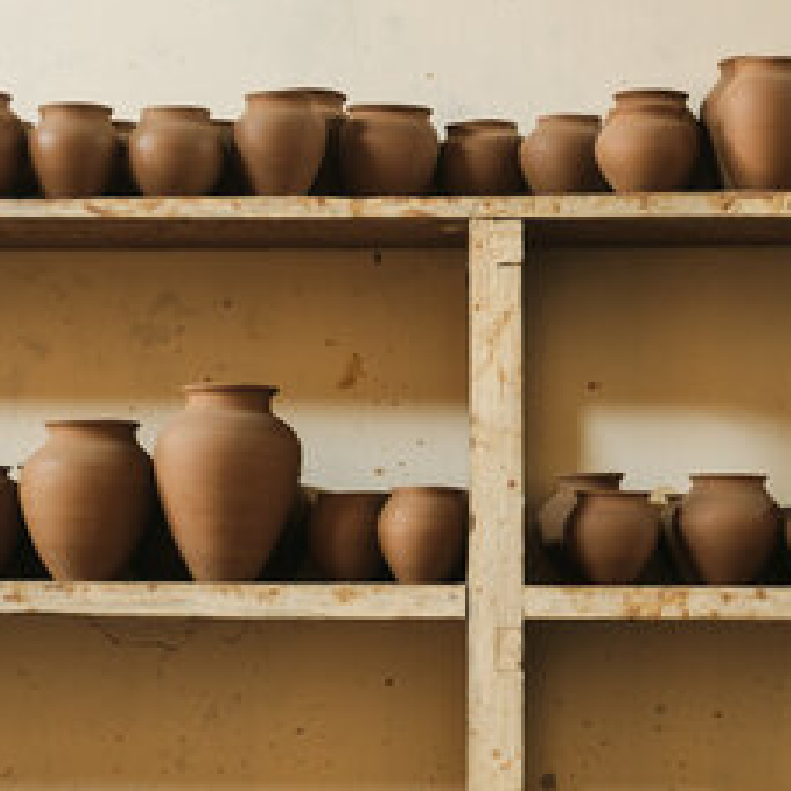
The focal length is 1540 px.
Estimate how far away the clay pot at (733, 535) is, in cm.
266.8
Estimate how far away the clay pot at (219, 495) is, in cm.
263.5
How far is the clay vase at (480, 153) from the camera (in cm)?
279.7
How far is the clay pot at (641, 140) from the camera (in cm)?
268.2
